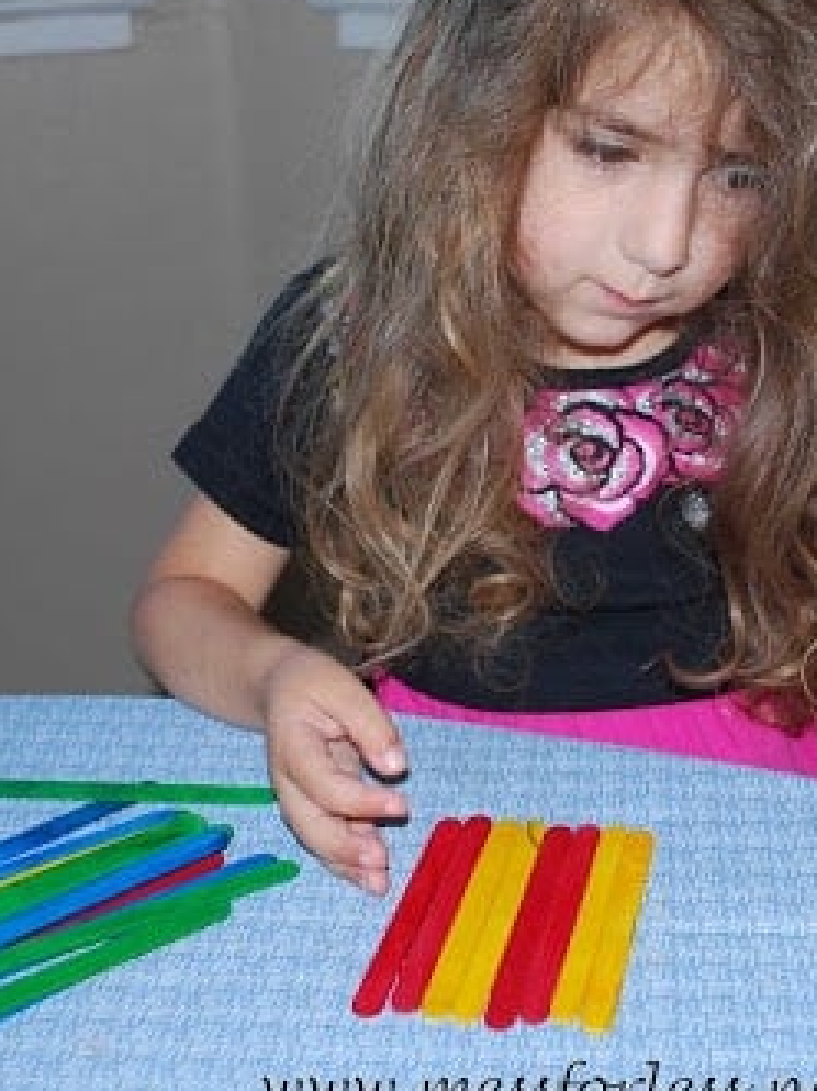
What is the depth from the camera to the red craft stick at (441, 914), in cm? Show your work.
Edge pixels: (476, 817), (398, 1011)
Actual size across the line of sight ≈ 8.5 cm
Apparent size = √((476 - 398)² + (1011 - 817)²) = 209 px
Focal length ≈ 1830 px
Distance from the camera = focal length × actual size / apparent size = 1830 × 8.5 / 209 = 74.4 cm
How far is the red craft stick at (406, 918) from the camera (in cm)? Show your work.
Edge pixels: (451, 819), (361, 1016)
Actual size across the line of sight ≈ 8.8 cm
Apparent size = √((451 - 361)² + (1016 - 819)²) = 217 px
Distance from the camera = focal length × actual size / apparent size = 1830 × 8.8 / 217 = 74.2 cm
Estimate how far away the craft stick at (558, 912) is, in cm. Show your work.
Edge pixels: (587, 825), (527, 1021)
Actual size across the line of sight ≈ 8.3 cm
Apparent size = √((587 - 527)² + (1021 - 825)²) = 205 px
Distance from the camera = focal length × actual size / apparent size = 1830 × 8.3 / 205 = 74.1 cm
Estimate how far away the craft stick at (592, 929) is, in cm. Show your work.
Edge pixels: (622, 831), (578, 1026)
Actual size across the line of sight ≈ 8.0 cm
Apparent size = √((622 - 578)² + (1026 - 831)²) = 200 px
Distance from the camera = focal length × actual size / apparent size = 1830 × 8.0 / 200 = 73.2 cm
